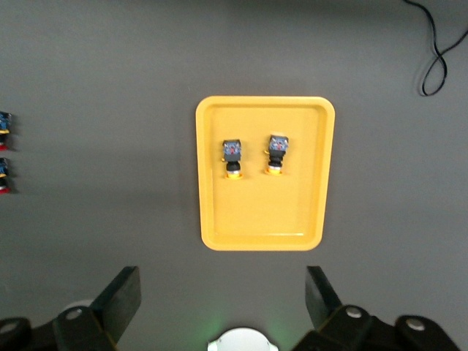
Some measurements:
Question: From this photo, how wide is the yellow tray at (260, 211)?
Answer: 26.5 cm

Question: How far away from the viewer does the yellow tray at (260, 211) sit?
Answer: 63.3 cm

